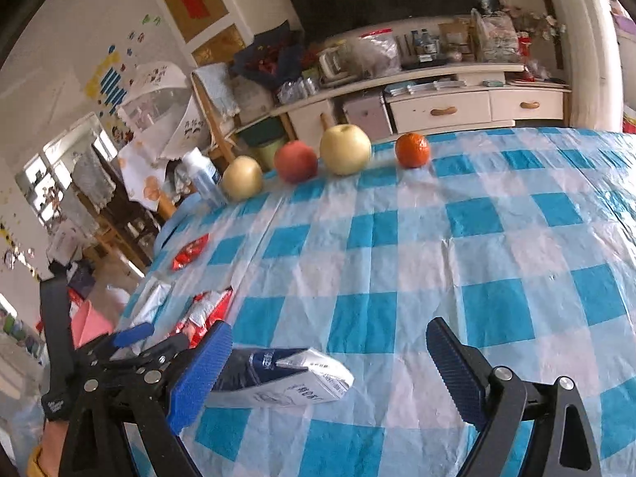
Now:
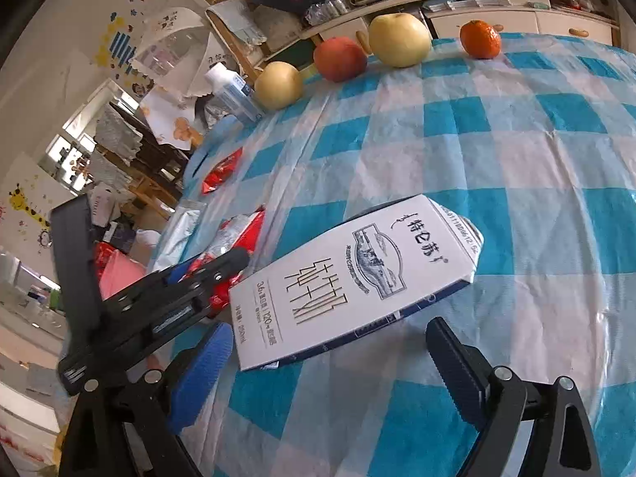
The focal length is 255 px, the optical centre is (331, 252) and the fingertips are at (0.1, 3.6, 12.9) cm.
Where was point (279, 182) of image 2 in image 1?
[237, 273]
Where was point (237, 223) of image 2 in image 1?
[212, 297]
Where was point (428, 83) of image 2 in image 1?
[360, 195]
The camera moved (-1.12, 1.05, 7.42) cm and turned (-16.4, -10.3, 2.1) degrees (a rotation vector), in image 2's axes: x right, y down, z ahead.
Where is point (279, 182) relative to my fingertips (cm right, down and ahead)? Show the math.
Same point in image 1: (237, 273)
Lens distortion: too large to triangulate
Depth ≈ 24.5 cm
Right of the camera ≈ -5.2 cm
Down from the camera ≈ -7.0 cm
From the fingertips = (right, down, depth) - fingertips = (-5.2, -7.0, 24.5) - (0.1, 3.6, 12.9) = (-5.3, -10.6, 11.6) cm
Between the fingers? no
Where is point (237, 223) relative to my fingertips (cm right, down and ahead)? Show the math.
Same point in image 1: (212, 297)
Lens distortion: too large to triangulate
Depth ≈ 20.3 cm
Right of the camera ≈ -7.9 cm
Down from the camera ≈ -2.5 cm
From the fingertips = (right, down, depth) - fingertips = (-7.9, -2.5, 20.3) - (0.1, 3.6, 12.9) = (-8.0, -6.1, 7.4) cm
Between the fingers? no
